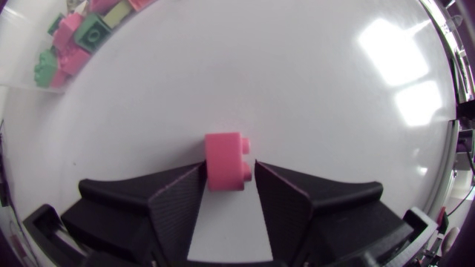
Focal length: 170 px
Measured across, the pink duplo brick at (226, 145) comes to 2 cm.
